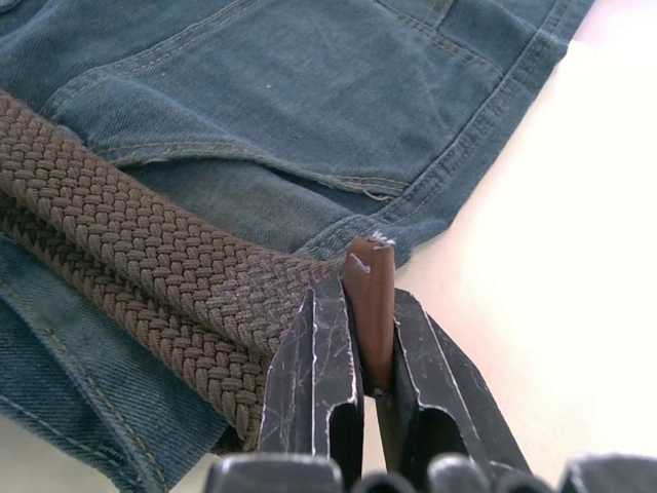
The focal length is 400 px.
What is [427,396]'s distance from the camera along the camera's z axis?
0.061 metres

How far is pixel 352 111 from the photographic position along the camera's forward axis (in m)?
0.204

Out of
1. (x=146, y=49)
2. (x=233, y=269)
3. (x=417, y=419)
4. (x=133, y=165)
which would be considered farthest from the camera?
(x=146, y=49)

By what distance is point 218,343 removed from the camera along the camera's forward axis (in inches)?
4.44

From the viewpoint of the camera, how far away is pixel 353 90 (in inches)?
8.32

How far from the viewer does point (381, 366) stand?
7.0 cm

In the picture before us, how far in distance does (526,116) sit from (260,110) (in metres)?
0.164

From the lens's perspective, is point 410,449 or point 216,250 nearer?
point 410,449

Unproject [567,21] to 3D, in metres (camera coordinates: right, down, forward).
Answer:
(0.169, -0.160, 0.284)

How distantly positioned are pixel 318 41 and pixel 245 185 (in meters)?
0.113

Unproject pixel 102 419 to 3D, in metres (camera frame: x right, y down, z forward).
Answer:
(-0.061, 0.047, 0.108)

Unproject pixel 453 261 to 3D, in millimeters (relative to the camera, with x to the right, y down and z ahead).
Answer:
(57, 7, 186)

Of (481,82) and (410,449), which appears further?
(481,82)

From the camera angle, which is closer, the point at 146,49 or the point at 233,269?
the point at 233,269

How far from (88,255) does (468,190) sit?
0.539 ft

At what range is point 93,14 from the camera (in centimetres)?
19.5

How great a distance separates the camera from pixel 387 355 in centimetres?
7.0

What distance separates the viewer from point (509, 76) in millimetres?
238

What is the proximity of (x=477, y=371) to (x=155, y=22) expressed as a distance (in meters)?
0.232

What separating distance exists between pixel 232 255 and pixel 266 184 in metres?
0.050

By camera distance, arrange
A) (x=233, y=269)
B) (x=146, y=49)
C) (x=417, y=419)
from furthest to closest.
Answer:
(x=146, y=49), (x=233, y=269), (x=417, y=419)

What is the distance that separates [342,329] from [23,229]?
0.120m

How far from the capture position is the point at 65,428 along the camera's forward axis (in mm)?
113
